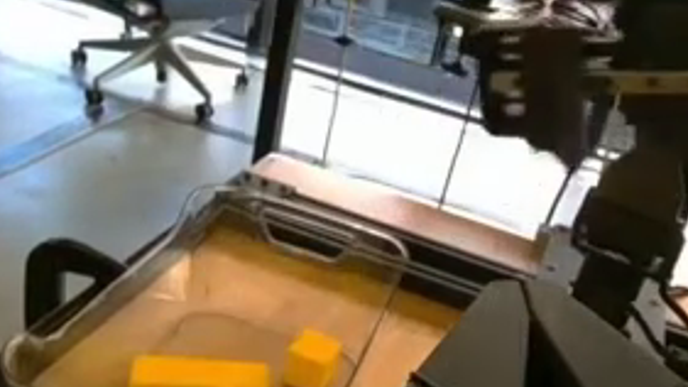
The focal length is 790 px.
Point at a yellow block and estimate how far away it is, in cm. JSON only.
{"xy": [187, 380], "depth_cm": 55.4}
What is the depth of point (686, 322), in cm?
73.7
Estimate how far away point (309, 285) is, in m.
0.72
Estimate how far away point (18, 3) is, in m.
3.69
